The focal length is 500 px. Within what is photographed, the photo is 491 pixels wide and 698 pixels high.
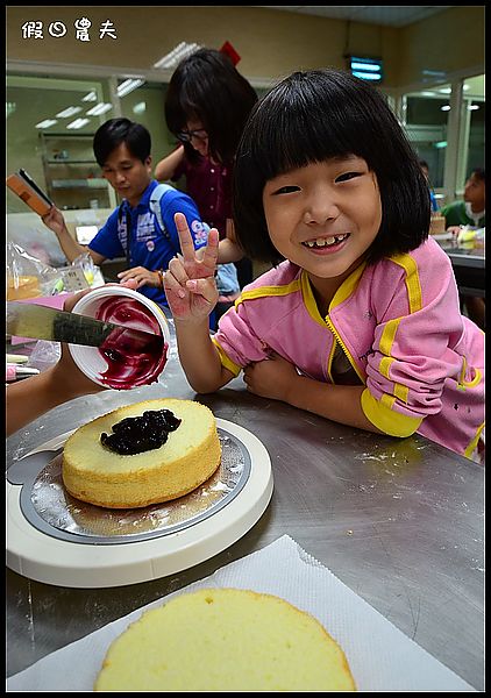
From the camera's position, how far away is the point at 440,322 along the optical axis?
2.65 ft

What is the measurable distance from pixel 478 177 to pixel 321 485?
4.56m

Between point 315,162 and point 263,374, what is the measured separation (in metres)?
0.41

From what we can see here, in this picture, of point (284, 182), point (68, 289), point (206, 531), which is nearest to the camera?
point (206, 531)

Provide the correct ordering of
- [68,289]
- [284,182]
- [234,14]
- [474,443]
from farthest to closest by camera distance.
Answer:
[234,14]
[68,289]
[474,443]
[284,182]

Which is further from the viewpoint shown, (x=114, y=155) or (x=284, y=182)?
(x=114, y=155)

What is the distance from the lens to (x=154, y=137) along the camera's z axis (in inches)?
179

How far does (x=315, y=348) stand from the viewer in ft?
3.26

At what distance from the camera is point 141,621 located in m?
0.47

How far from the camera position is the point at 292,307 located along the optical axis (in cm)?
101

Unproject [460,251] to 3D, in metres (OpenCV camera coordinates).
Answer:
(1.29, -0.59, 3.01)

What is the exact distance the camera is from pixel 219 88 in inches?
66.9

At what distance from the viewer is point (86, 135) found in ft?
14.9

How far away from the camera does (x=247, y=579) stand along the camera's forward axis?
536mm

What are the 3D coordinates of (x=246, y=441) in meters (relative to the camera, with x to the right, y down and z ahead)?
(0.00, 0.14, 0.77)

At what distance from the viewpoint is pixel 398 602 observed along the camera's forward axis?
0.50 meters

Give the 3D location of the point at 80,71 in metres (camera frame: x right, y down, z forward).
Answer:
(-1.45, -2.45, 4.41)

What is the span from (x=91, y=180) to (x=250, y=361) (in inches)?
165

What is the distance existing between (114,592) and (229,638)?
0.47 ft

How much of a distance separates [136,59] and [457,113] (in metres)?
3.83

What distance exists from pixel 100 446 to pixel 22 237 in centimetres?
222

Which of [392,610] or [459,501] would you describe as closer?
[392,610]

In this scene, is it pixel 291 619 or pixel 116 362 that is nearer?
pixel 291 619
